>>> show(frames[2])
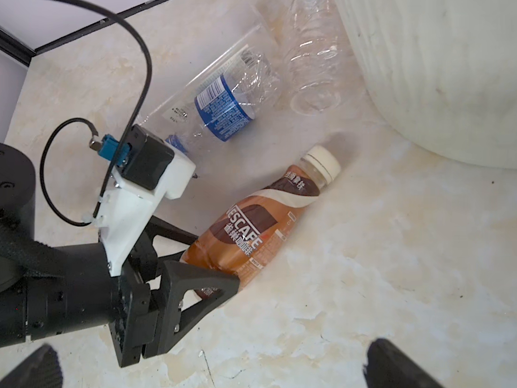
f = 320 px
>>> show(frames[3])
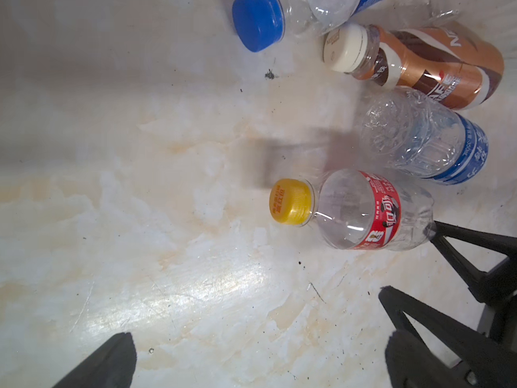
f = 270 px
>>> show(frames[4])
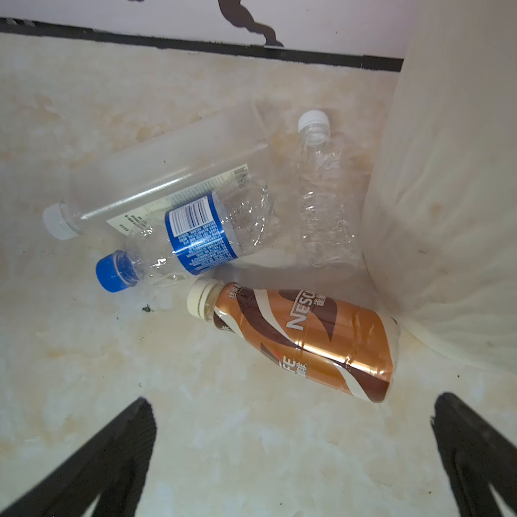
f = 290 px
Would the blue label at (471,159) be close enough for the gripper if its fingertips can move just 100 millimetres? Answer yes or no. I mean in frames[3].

no

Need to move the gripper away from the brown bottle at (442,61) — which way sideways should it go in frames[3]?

left

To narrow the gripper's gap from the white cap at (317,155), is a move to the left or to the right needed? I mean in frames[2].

right

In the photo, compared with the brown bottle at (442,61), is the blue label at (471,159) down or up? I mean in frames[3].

down

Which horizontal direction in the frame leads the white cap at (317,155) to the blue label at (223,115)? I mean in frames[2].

left

